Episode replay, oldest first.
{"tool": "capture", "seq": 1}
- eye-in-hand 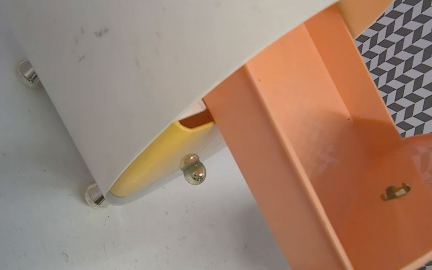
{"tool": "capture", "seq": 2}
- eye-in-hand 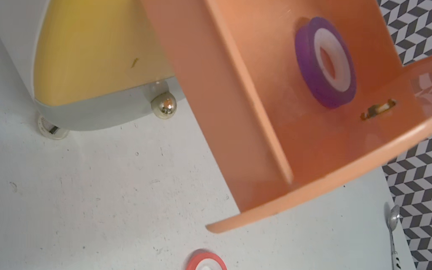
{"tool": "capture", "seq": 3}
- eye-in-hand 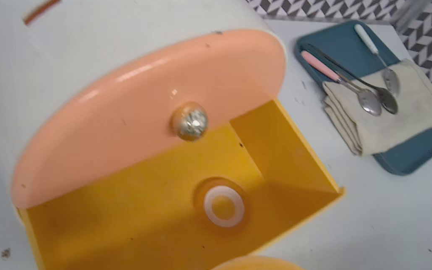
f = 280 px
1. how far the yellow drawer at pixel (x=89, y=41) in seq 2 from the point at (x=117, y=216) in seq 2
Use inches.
6.9
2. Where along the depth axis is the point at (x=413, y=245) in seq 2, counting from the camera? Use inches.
28.5
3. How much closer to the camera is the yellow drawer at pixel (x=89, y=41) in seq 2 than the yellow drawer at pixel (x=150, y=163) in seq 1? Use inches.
1.3
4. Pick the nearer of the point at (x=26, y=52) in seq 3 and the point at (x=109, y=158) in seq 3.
point at (x=26, y=52) in seq 3
